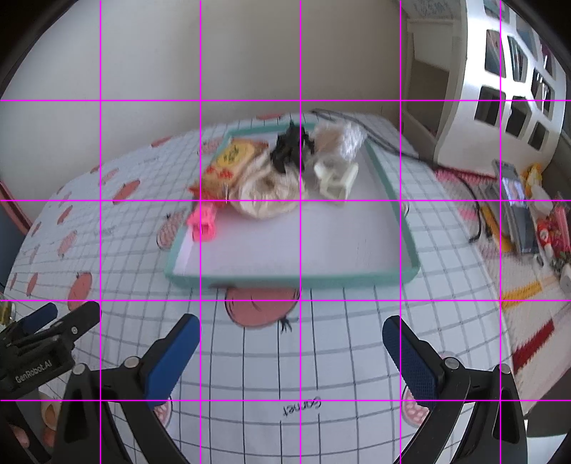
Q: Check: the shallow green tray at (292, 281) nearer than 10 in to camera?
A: Yep
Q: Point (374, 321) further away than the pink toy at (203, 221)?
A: Nope
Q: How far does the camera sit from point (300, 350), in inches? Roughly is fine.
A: ~6 in
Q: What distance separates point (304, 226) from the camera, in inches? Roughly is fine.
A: ~9 in
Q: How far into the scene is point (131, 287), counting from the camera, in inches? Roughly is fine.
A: ~8 in
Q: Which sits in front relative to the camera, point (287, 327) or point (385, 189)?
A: Point (287, 327)
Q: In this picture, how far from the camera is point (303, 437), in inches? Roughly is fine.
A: ~5 in
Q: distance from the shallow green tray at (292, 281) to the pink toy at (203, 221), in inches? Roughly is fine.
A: ~5 in
